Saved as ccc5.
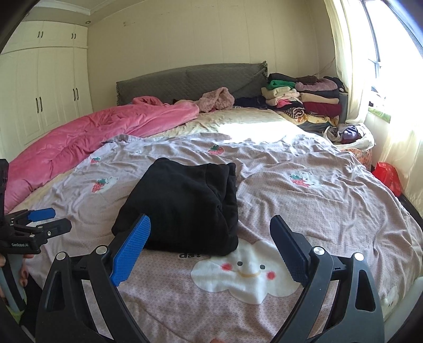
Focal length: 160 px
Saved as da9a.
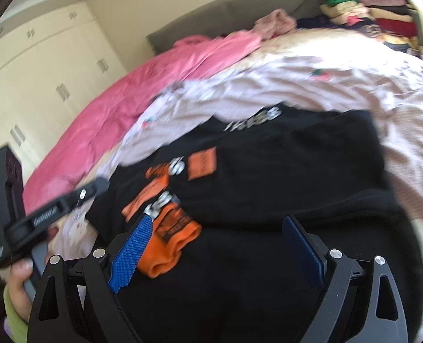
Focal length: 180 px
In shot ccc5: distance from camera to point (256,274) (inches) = 7.0
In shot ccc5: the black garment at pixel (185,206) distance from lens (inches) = 9.5
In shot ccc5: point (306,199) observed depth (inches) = 11.4
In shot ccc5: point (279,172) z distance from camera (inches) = 15.5
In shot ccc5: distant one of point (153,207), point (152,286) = point (153,207)
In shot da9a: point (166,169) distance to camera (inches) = 11.1
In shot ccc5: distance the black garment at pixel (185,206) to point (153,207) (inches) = 2.0
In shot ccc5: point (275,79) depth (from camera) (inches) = 59.2
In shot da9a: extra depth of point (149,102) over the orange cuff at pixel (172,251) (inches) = 22.1
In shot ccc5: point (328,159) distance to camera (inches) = 16.2
